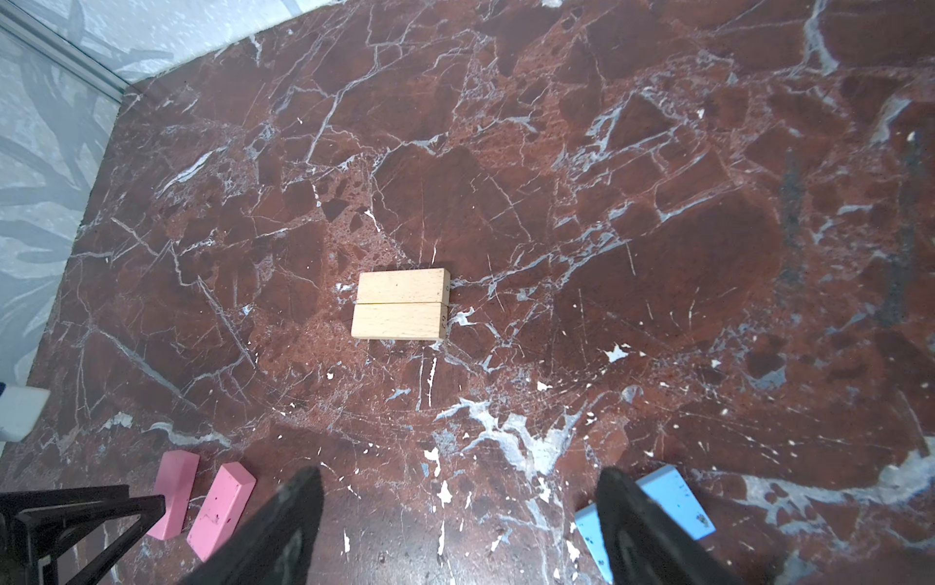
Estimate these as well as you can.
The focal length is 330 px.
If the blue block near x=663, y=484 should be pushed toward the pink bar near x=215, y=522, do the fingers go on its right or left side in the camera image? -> Right.
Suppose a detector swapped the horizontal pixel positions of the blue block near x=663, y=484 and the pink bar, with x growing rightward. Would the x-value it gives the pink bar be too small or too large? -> Too large.
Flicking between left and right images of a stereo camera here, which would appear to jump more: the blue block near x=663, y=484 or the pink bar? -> The blue block.
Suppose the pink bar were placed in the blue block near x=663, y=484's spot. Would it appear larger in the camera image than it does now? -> Yes.
